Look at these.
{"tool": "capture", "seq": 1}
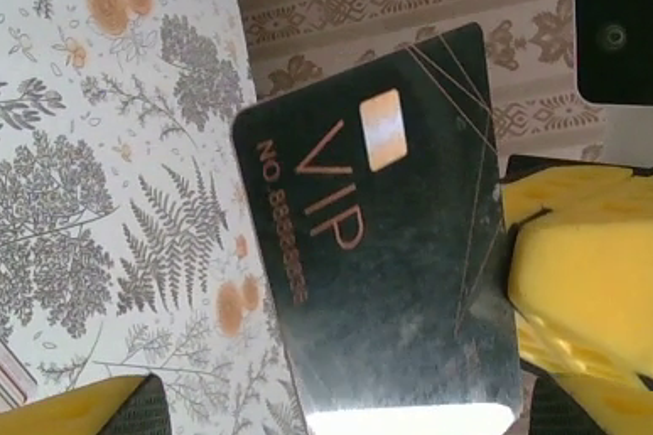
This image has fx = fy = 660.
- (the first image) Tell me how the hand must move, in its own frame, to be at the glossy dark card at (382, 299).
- right 0.5 cm, up 0.7 cm, forward 1.4 cm
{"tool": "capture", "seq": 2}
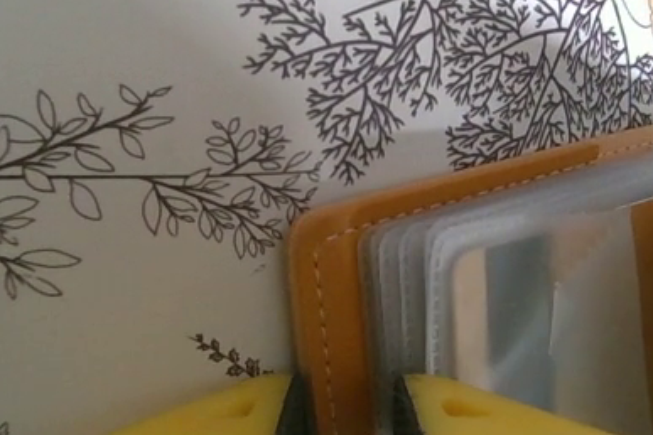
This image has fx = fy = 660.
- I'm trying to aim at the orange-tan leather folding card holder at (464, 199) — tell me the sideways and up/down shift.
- right 1.7 cm, up 2.3 cm
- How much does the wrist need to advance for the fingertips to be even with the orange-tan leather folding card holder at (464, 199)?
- approximately 1.8 cm
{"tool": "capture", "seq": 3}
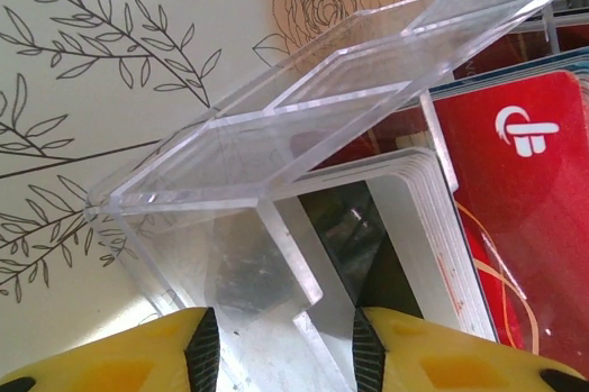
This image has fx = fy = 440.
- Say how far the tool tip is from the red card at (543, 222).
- approximately 5.7 cm
